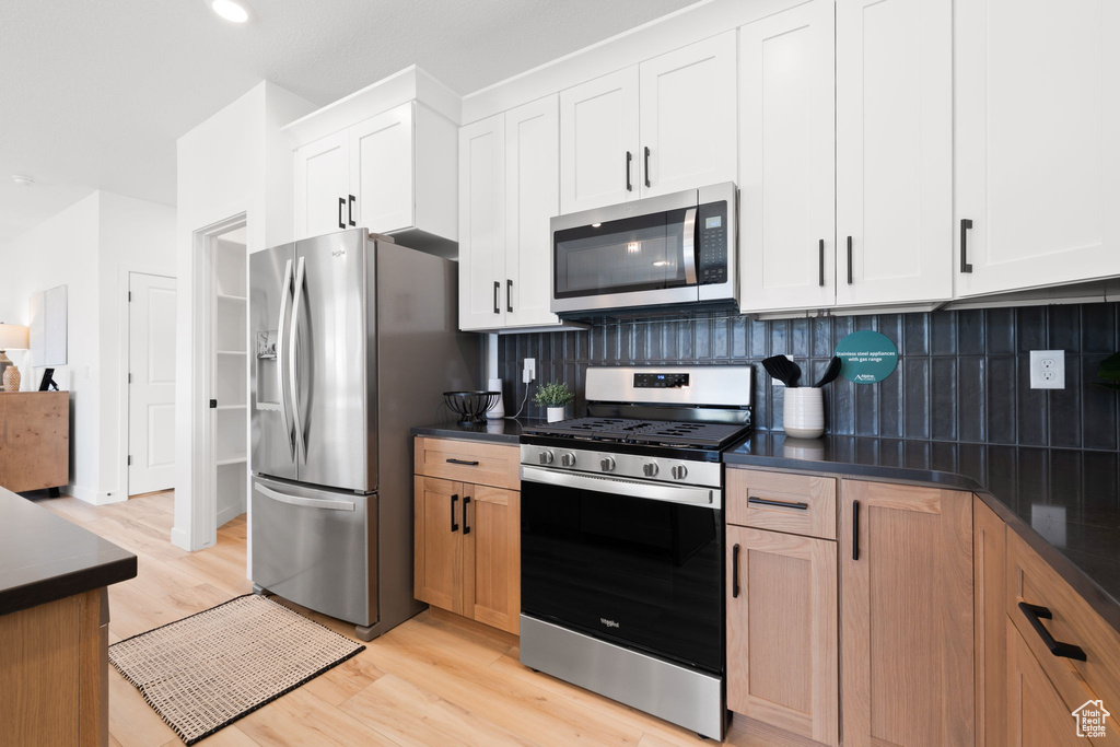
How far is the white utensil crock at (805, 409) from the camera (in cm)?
191.8
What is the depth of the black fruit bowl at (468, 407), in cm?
252.5
